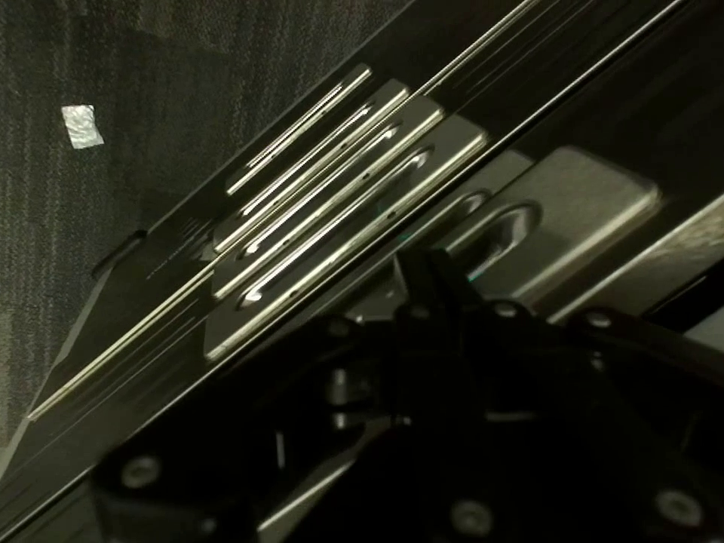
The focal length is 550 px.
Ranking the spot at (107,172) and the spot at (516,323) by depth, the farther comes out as the spot at (107,172).
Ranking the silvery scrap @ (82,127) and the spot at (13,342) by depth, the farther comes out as the spot at (13,342).
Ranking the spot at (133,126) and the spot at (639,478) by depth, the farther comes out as the spot at (133,126).
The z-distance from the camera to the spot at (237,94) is 95.7 centimetres.
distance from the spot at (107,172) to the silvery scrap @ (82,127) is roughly 8.5 centimetres
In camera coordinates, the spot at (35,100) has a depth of 90.6 centimetres.
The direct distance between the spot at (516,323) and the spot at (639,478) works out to 5.8 centimetres.
